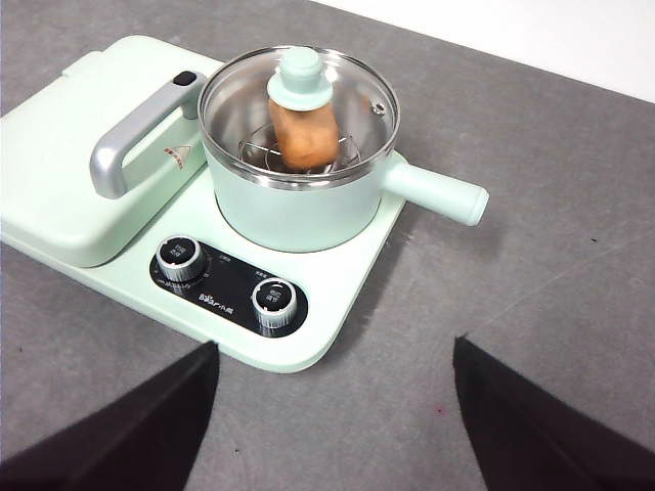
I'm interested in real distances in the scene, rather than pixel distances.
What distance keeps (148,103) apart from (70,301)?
18.7 cm

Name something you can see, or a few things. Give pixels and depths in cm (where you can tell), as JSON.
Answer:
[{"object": "grey desk", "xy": [532, 257], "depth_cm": 46.9}, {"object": "chrome handle", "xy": [134, 134], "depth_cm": 35.8}, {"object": "lid", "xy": [338, 97]}, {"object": "small steamer", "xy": [292, 210], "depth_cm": 34.2}]

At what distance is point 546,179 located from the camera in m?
0.54

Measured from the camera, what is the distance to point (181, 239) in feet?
1.19

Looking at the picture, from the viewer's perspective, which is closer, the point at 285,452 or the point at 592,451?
the point at 592,451

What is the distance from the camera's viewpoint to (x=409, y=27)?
71.4 centimetres

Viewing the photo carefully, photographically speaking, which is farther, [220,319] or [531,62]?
[531,62]

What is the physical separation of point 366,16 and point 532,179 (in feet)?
1.26

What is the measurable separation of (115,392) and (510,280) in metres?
0.36

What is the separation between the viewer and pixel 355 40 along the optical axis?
68.6cm

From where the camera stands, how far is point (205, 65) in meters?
0.47

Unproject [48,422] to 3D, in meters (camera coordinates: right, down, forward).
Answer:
(-0.217, 0.136, 0.349)

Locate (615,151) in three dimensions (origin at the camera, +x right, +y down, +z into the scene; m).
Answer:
(0.345, -0.114, 0.572)

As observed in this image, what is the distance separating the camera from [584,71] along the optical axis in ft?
2.14

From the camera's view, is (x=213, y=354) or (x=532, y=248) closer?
(x=213, y=354)

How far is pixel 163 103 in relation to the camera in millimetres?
381

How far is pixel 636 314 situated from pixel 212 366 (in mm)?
450

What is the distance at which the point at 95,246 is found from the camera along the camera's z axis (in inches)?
13.87
